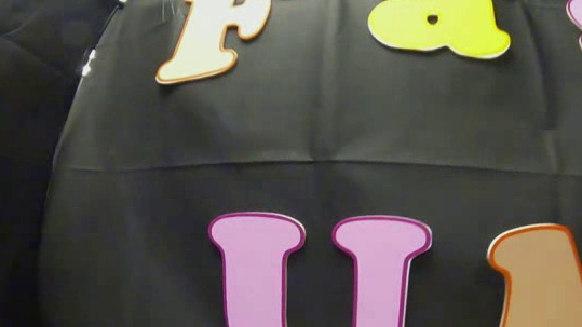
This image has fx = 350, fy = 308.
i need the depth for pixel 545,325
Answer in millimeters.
292 millimeters
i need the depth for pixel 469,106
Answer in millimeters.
413 millimeters
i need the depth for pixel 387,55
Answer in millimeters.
472 millimeters
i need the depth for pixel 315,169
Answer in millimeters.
443 millimeters
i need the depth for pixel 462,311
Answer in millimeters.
340 millimeters
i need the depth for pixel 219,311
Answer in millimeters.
439 millimeters
